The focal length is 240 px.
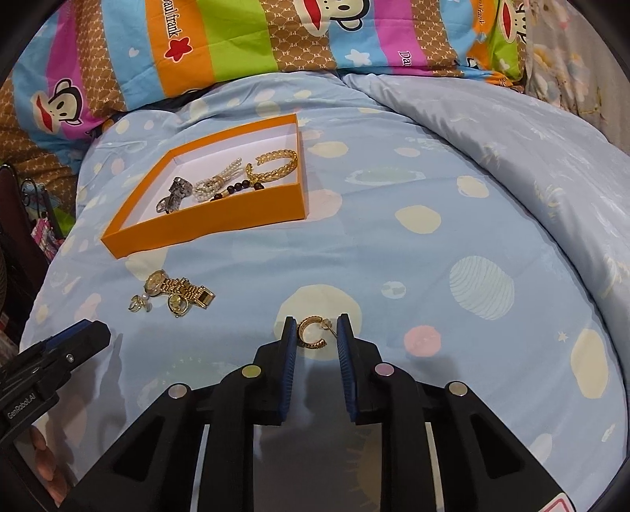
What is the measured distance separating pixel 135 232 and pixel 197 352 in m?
0.13

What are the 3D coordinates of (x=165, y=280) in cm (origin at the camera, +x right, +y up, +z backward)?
(-11.4, -1.1, -15.9)

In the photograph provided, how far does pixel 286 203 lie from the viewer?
6.72 inches

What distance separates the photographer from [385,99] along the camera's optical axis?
351mm

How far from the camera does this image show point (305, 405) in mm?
100

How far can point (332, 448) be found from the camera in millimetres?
86

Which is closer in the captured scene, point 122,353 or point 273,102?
point 122,353

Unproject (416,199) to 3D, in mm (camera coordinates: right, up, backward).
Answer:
(82, 53, -183)

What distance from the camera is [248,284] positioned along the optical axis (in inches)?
5.89

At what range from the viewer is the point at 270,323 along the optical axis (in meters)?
0.13

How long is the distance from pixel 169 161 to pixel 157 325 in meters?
0.28

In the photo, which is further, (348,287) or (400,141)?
(400,141)

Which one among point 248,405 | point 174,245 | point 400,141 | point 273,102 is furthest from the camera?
point 273,102

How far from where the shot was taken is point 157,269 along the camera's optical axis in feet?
0.55

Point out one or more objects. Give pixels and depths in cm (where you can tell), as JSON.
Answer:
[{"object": "gold watch", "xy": [177, 289], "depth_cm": 15.2}, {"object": "gold hoop earring", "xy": [310, 335]}, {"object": "orange tray", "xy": [221, 220], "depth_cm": 17.5}]

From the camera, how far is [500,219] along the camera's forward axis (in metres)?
0.16

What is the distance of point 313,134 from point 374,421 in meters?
0.33

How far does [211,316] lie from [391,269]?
0.11m
